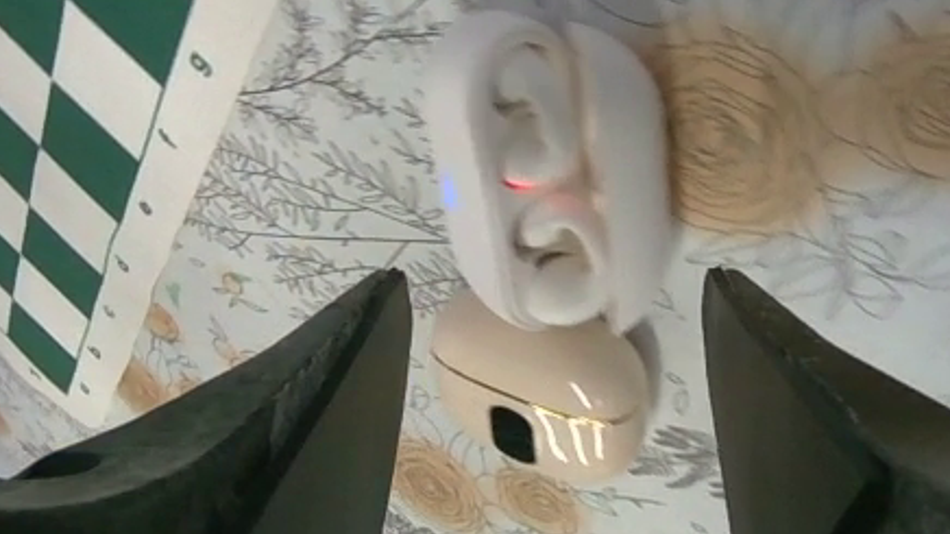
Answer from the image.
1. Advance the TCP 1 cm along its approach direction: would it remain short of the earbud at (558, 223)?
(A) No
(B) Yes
(B) Yes
